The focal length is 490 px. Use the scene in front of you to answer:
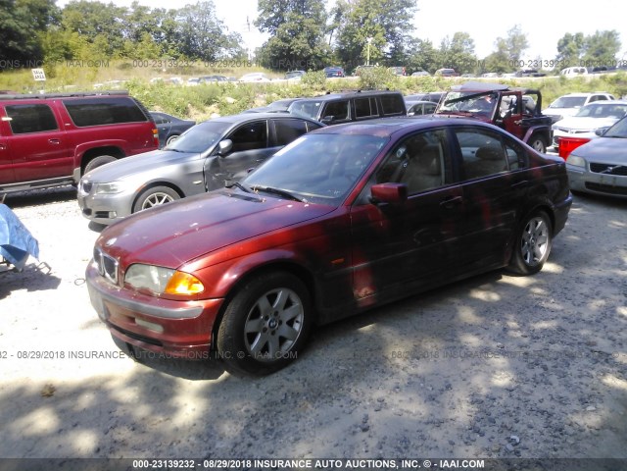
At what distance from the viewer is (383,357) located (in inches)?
140

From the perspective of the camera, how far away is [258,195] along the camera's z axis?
4023 mm

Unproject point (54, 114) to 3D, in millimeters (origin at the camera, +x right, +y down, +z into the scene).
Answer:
(-4751, -2218, 8961)

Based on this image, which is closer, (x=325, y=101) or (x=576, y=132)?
(x=325, y=101)

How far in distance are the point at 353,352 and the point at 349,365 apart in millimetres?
178

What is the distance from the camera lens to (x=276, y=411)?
9.75 feet

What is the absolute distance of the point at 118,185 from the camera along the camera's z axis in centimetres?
653

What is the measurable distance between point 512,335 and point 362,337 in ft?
3.89

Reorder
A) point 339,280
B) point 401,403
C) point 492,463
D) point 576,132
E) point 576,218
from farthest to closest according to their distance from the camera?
point 576,132, point 576,218, point 339,280, point 401,403, point 492,463

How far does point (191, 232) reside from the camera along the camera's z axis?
11.0 feet

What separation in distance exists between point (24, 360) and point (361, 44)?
75.3m

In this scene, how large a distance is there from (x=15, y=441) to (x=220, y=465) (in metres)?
1.22

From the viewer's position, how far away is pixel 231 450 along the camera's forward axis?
266cm

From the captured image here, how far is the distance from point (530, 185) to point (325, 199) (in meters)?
2.34

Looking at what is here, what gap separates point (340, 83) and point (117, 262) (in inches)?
1400

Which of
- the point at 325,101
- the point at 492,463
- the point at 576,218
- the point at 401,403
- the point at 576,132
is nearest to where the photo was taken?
the point at 492,463

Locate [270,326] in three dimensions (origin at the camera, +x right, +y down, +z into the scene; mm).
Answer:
(-287, 611, 3297)

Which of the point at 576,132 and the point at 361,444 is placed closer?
the point at 361,444

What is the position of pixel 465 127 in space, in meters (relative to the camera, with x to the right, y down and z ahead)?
(1.40, -0.99, 4.48)

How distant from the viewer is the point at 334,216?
357 centimetres

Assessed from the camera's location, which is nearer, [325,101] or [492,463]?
[492,463]

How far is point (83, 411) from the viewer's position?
9.89 ft

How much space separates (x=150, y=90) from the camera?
2800 centimetres
